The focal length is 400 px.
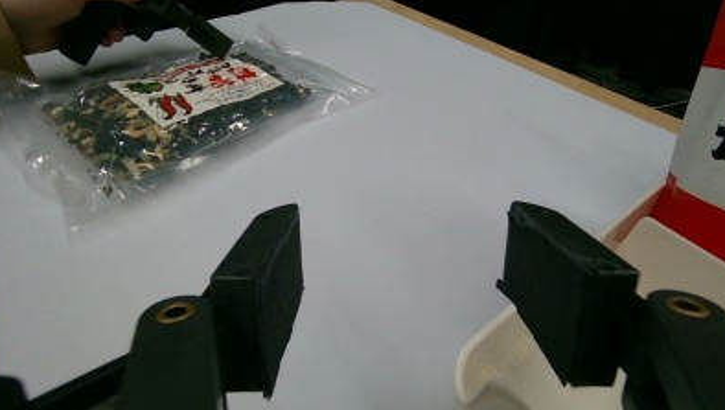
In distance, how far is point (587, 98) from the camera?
16.05 inches

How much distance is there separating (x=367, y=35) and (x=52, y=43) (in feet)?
1.08

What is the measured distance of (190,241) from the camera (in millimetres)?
260

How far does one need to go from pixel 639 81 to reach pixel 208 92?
2110 mm

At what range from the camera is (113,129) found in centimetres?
31.1

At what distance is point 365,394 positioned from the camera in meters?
0.19

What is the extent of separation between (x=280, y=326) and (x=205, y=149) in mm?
263

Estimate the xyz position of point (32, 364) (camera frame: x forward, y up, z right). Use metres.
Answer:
(0.202, -0.080, -0.165)

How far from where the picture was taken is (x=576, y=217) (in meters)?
0.28

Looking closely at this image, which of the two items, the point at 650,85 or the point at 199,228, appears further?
the point at 650,85

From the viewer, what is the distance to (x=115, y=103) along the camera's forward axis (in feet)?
1.09

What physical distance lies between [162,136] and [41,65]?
0.807ft

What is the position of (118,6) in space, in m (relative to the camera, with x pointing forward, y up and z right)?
(0.372, 0.184, -0.226)

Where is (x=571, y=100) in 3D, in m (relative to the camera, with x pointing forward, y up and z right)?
(0.402, 0.107, 0.214)

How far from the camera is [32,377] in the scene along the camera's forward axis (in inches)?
7.78

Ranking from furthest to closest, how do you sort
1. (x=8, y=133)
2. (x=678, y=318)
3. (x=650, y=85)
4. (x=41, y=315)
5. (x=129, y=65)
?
1. (x=650, y=85)
2. (x=129, y=65)
3. (x=8, y=133)
4. (x=41, y=315)
5. (x=678, y=318)

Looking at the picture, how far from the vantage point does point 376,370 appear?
0.655 feet

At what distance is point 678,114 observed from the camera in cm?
162.2

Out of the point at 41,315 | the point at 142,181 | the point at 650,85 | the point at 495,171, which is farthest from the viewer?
the point at 650,85

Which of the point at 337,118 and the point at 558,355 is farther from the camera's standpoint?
the point at 337,118

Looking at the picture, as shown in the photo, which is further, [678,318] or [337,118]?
[337,118]

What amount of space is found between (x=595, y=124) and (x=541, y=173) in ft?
0.35

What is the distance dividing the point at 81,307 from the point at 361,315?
0.16 m
